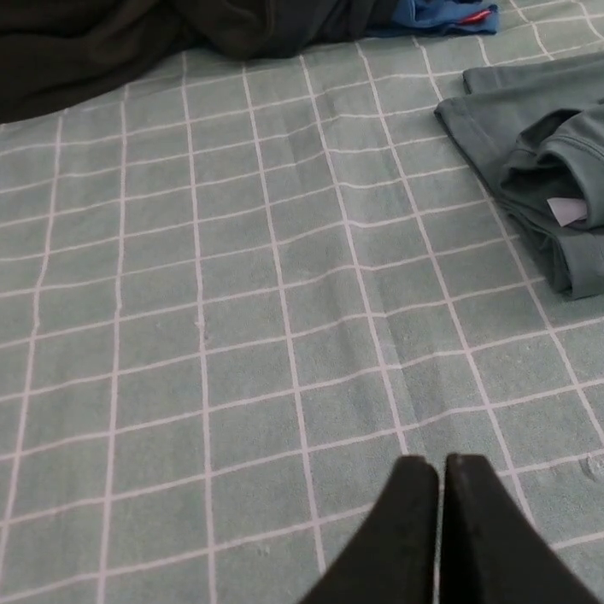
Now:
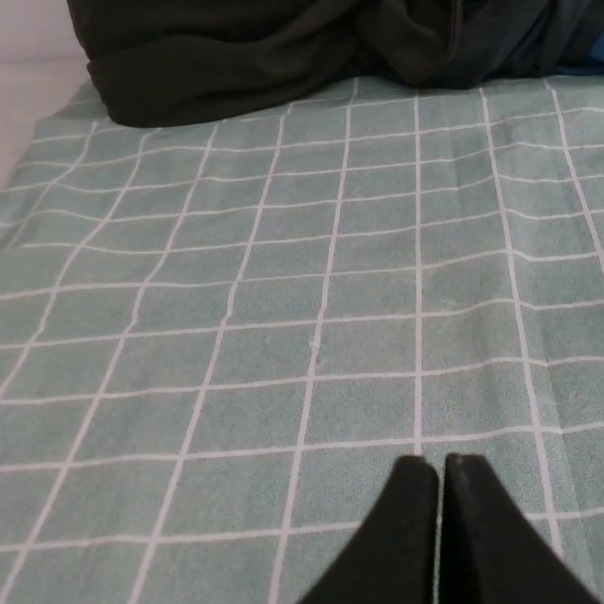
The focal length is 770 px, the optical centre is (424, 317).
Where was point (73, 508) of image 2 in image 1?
[35, 486]
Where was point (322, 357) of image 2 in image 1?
[208, 334]
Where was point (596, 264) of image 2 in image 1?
[415, 224]
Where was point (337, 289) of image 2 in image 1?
[208, 271]
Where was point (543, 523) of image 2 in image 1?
[394, 435]
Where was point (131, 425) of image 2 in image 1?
[62, 414]
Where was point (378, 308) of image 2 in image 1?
[246, 285]
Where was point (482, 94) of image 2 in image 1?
[303, 64]
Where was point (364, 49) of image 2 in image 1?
[187, 28]
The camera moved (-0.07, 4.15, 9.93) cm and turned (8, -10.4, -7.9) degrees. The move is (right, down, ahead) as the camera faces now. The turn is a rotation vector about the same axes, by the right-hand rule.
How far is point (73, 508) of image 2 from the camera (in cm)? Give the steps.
In image 1: (35, 486)
Lens distortion: small
Corrected for the turn = (35, 486) rotated by (-8, 10.4, 7.9) degrees = (162, 541)
Disparity in x = 162 - 73 = 89 px
Pixels from centre = 162 - 424 = -262 px
Depth = (focal length * move right - pixels from centre * move ahead) / disparity = (770 * (-0.07) - (-262) * 9.93) / 89 = (-53.9 - (-2601.66)) / 89 = 2547.76 / 89 = 28.6 cm
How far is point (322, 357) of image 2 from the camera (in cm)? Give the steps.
In image 1: (208, 334)
Lens distortion: small
Corrected for the turn = (208, 334) rotated by (-8, 10.4, 7.9) degrees = (344, 420)
Disparity in y = 420 - 357 = 63 px
Pixels from centre = 420 - 317 = 103 px
Depth = (focal length * move down - pixels from centre * move ahead) / disparity = (770 * 4.15 - 103 * 9.93) / 63 = (3195.5 - 1022.79) / 63 = 2172.71 / 63 = 34.5 cm
